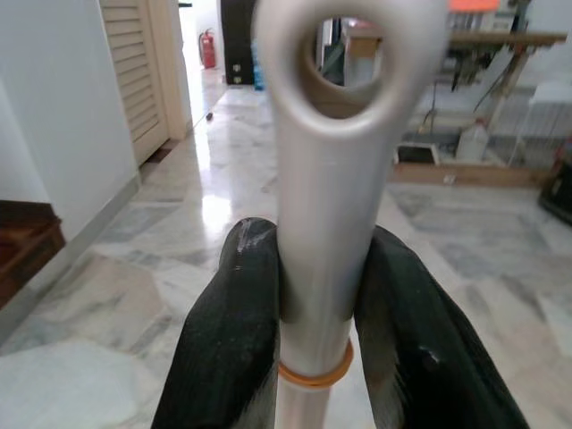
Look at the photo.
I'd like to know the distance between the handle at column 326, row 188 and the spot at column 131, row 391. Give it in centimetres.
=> around 99.8 centimetres
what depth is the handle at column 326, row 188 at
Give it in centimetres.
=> around 6.4 centimetres
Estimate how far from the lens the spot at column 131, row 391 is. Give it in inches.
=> around 34.4 inches
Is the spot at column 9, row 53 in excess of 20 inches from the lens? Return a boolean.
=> true
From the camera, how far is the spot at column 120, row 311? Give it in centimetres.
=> around 106.3 centimetres
